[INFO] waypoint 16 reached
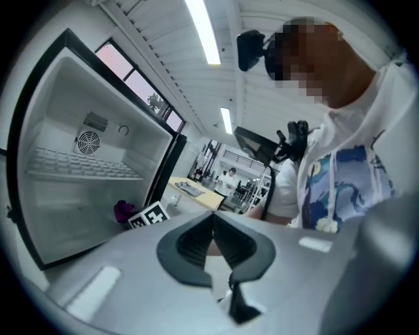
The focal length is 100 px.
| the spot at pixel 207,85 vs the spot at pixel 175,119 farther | The spot at pixel 175,119 |
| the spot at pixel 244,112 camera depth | 6.5 ft |
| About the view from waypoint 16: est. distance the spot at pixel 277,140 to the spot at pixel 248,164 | 5.2 ft |
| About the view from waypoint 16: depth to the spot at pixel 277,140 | 7.7 ft |
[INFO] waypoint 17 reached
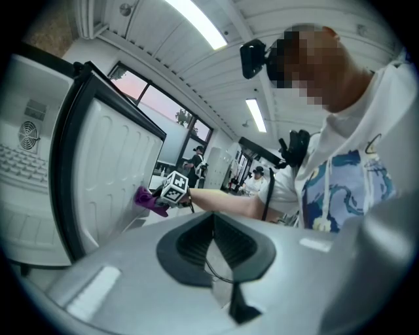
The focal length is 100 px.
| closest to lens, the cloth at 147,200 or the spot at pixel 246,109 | The cloth at 147,200 |
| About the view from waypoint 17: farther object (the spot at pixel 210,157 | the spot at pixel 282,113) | The spot at pixel 210,157 |
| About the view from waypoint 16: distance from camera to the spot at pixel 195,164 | 13.4 ft |
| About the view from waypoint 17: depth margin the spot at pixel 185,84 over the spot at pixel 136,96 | 1.0 ft |
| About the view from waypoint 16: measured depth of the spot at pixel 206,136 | 12.8 ft |
